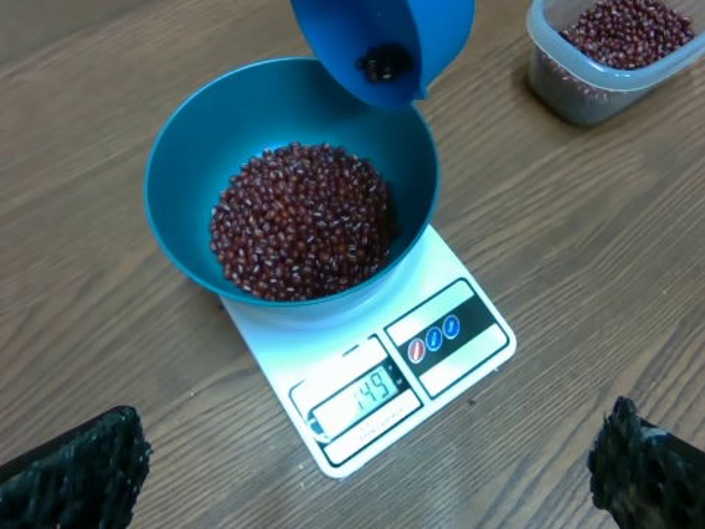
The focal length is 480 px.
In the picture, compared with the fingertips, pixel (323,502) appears lower.
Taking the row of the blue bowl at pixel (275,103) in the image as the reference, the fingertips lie below it.
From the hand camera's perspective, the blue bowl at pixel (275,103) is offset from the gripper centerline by 2.9 cm up.
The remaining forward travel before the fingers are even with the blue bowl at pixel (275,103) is 26.9 cm.
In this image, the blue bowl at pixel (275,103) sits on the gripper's left.
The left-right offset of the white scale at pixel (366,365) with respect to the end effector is 0.8 cm left.
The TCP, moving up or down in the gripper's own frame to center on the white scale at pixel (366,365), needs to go 12.1 cm down.
